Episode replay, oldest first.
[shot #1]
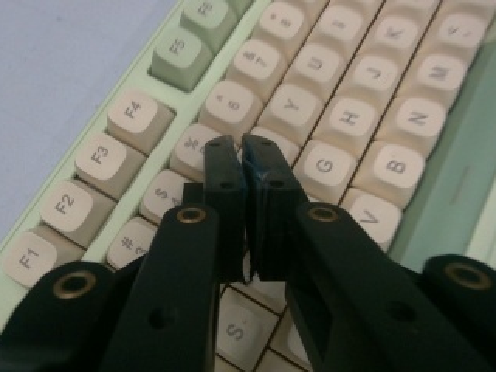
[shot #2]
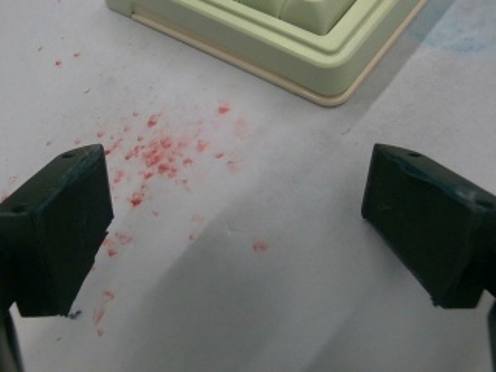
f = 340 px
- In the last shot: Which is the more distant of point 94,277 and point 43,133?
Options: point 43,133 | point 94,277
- point 43,133
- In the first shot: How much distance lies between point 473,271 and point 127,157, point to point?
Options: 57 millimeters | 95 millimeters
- 95 millimeters
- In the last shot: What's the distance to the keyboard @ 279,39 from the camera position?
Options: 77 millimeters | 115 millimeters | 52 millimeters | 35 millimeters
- 115 millimeters
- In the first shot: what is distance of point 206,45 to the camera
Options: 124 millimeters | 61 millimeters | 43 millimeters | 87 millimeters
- 124 millimeters
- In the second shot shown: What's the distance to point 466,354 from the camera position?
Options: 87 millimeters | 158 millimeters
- 87 millimeters
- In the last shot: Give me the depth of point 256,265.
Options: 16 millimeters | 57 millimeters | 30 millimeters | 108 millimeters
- 108 millimeters
